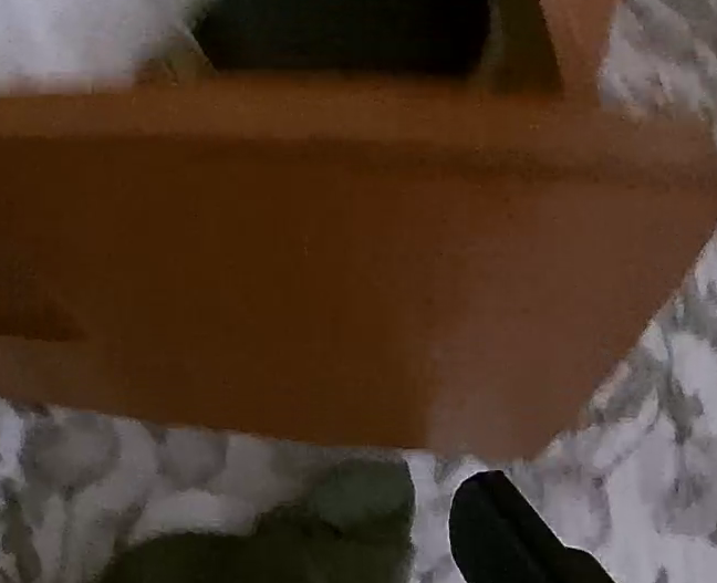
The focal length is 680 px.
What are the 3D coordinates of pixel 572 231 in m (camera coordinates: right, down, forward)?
(0.041, -0.011, 0.124)

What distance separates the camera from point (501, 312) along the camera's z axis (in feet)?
0.490

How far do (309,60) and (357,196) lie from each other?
0.284ft

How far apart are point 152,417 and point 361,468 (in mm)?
143

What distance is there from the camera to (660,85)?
0.509 metres

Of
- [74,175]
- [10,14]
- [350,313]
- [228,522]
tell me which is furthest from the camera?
[228,522]

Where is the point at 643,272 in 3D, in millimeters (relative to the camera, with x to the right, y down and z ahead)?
(60, -3, 132)

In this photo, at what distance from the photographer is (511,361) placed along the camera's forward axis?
0.554 ft

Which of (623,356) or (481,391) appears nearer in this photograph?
(623,356)

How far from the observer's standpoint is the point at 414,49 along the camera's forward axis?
0.210 meters

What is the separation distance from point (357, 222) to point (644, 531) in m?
0.301

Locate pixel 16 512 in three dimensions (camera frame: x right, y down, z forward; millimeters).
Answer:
(-182, 126, 325)

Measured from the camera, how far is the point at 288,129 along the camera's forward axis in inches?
4.38

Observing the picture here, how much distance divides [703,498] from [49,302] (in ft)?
1.172

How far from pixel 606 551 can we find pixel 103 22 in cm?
34.6

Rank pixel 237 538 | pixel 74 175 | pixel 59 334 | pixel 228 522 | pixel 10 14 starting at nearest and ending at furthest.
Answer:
pixel 74 175
pixel 59 334
pixel 10 14
pixel 237 538
pixel 228 522

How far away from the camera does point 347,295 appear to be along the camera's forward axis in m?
0.149

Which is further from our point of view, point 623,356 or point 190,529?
point 190,529

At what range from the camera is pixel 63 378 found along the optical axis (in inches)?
8.24

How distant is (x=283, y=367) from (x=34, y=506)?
232 mm

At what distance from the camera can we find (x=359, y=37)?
0.199m

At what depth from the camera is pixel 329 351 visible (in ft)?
0.567

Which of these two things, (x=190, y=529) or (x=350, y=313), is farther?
(x=190, y=529)
